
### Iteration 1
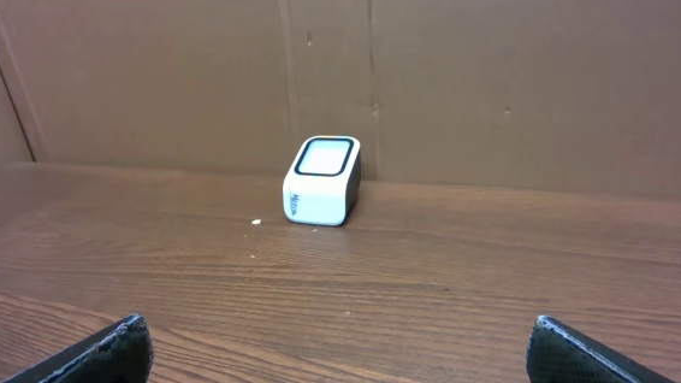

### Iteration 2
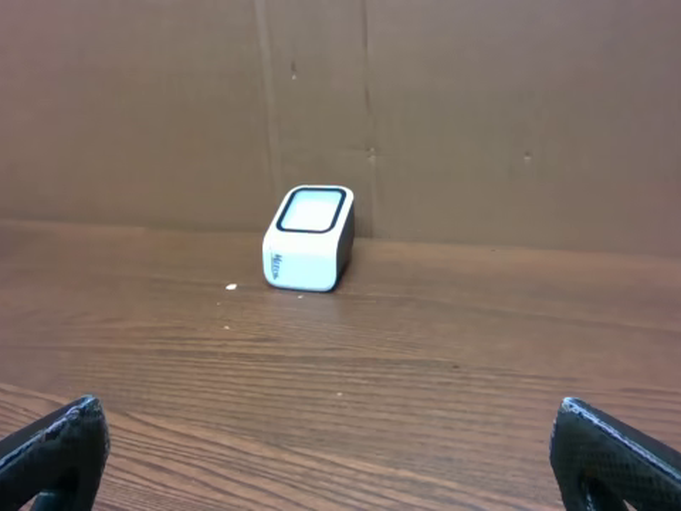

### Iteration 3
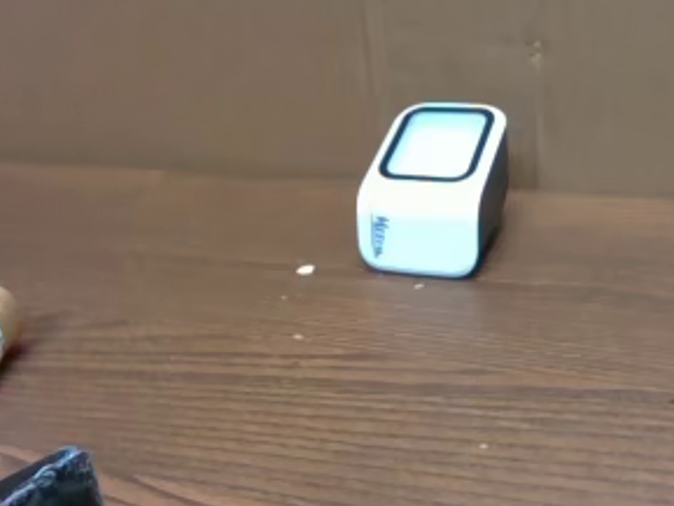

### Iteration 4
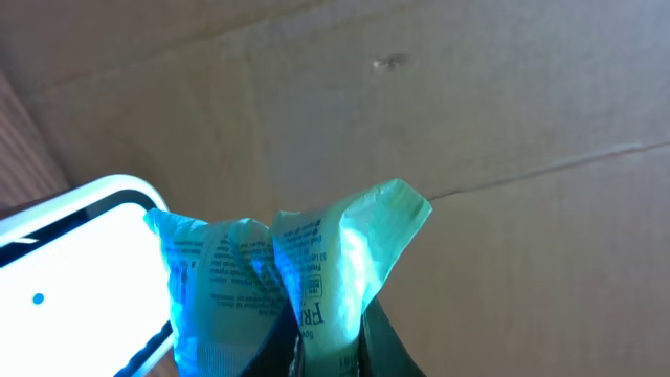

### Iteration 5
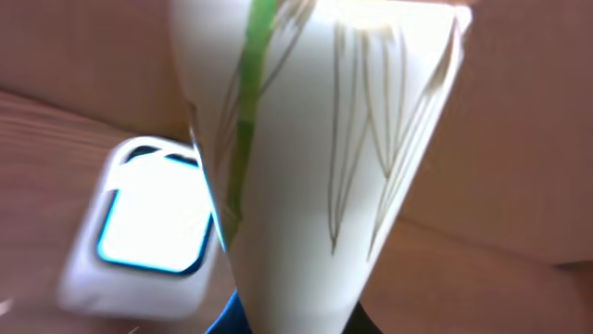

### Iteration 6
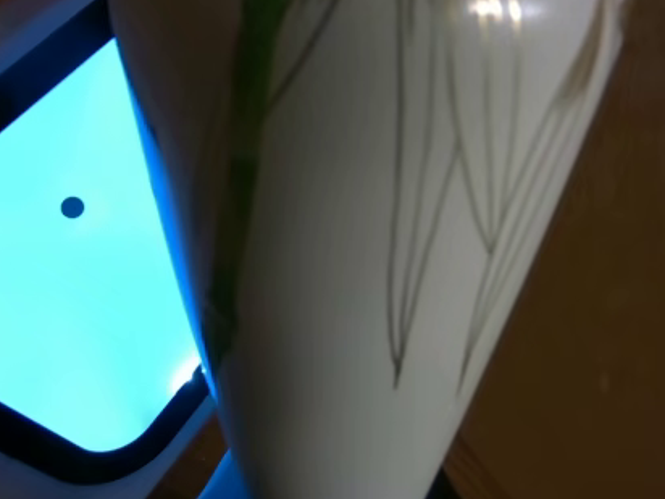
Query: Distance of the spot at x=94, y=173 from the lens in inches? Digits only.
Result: 4
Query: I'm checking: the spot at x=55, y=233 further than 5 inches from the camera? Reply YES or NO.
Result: NO
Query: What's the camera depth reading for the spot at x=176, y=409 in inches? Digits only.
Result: 5
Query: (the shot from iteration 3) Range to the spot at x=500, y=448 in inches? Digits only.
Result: 15
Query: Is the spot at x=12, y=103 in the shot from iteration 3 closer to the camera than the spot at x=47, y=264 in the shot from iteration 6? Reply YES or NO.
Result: NO
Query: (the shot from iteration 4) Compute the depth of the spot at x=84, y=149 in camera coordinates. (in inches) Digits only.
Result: 9
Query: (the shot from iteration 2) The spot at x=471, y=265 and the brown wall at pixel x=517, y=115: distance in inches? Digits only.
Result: 7
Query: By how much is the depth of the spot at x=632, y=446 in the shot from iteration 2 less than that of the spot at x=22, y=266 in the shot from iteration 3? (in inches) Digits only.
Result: 23
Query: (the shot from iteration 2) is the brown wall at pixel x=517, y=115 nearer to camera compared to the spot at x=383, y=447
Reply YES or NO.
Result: NO
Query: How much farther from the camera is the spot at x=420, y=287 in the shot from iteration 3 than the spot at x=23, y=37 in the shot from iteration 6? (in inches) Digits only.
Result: 17
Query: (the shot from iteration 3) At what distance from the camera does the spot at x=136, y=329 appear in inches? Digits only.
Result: 21
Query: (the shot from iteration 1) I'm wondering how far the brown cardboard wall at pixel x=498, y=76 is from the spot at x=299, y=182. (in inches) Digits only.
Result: 13
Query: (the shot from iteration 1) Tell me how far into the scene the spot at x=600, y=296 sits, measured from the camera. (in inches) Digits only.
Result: 15
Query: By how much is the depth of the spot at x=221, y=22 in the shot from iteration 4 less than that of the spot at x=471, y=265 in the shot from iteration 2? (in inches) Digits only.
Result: 14
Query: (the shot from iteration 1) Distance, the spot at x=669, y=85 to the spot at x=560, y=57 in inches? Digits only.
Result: 5
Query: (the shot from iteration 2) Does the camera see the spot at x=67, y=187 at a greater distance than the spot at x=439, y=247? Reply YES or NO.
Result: YES
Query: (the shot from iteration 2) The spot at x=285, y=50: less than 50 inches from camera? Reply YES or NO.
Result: YES
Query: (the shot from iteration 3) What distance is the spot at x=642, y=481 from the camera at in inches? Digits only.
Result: 13
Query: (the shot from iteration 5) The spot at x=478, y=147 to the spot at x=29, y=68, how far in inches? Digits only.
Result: 18
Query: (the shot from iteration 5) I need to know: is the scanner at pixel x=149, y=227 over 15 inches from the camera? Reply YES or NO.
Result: NO
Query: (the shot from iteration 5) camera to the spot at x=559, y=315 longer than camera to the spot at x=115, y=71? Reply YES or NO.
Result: YES
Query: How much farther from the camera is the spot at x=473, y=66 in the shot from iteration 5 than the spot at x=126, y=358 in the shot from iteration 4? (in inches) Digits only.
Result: 4
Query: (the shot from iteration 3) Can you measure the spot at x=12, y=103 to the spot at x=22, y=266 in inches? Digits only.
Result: 13
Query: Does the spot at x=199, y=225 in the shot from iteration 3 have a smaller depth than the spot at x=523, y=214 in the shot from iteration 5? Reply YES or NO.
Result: NO
